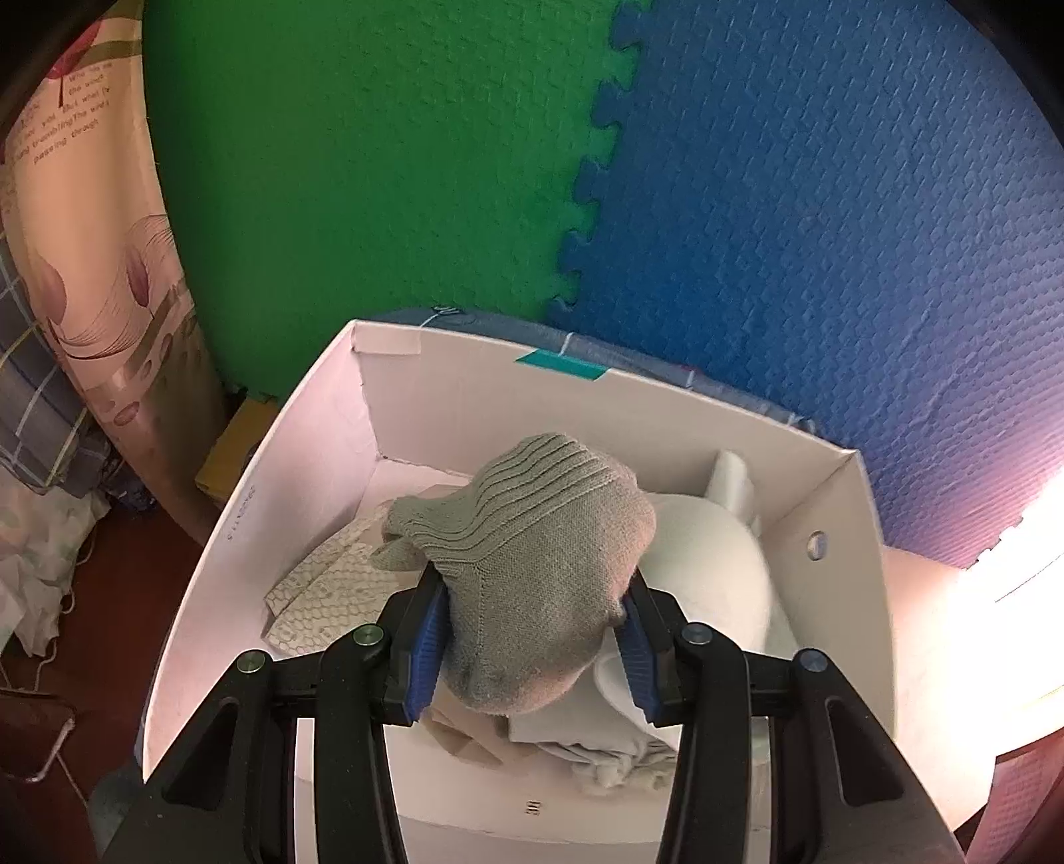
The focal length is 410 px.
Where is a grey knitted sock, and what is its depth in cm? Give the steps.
Pixel: (537, 550)
Endpoints: (450, 615), (644, 496)
Apparent size = sqrt((644 - 450)**2 + (615 - 496)**2) = 228 px
True size ~ 6.0 cm
Depth = focal length * true size / apparent size = 410 * 6.0 / 228 = 10.8 cm
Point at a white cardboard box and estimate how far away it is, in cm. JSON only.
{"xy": [397, 406], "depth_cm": 22.1}
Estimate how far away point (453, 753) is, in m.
0.165
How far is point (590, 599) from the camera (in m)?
0.094
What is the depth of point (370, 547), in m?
0.185
